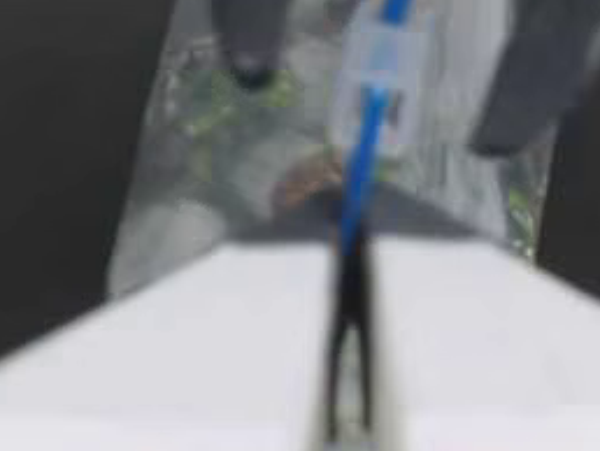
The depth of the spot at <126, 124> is 13.1 inches.
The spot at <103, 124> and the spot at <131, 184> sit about 0.7 inches from each other.
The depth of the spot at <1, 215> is 12.5 inches.
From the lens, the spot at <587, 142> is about 13.4 inches away.
